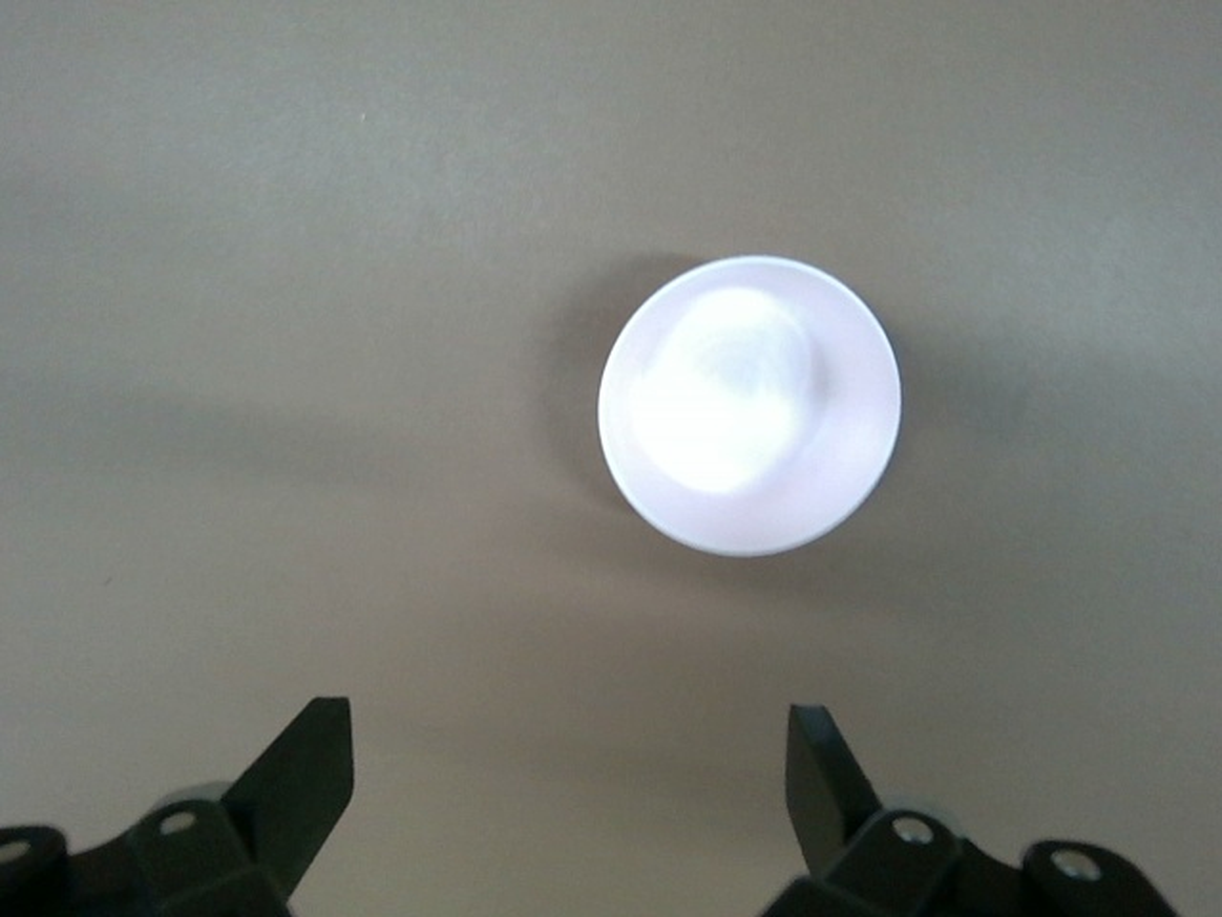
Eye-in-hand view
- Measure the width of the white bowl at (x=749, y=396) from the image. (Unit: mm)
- 122 millimetres
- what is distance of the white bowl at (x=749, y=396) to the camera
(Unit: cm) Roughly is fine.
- 33 centimetres
